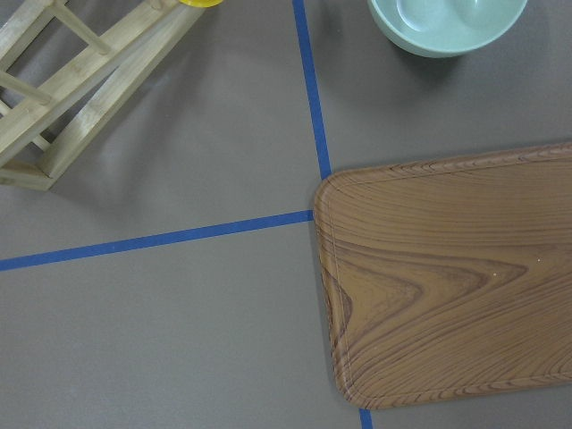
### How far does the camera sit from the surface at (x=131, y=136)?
15.2 in

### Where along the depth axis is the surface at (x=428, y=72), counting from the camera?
15.2 in

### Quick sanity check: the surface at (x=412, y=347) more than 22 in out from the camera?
No

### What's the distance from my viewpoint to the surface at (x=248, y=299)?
15.1 in

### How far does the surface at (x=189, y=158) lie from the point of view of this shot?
15.2 in

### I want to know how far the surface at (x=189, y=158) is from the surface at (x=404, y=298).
9.2 in

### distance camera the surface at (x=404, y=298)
14.8 in

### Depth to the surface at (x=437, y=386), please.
14.8 in

